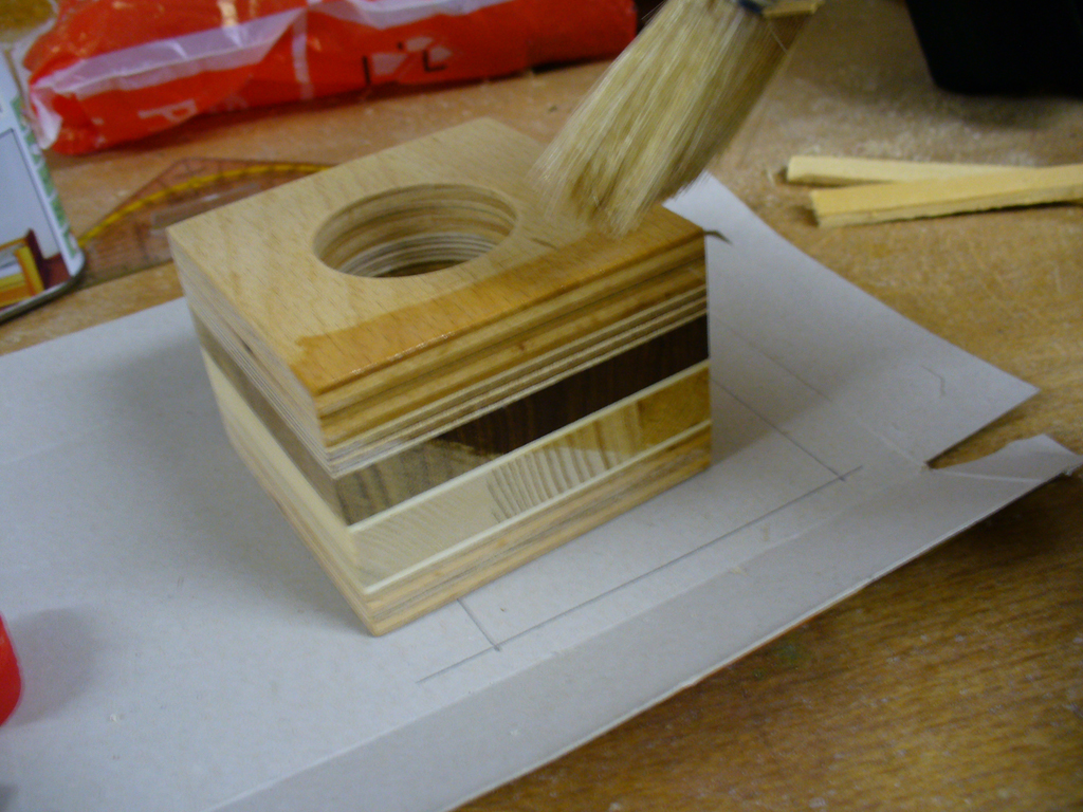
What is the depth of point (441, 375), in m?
0.220
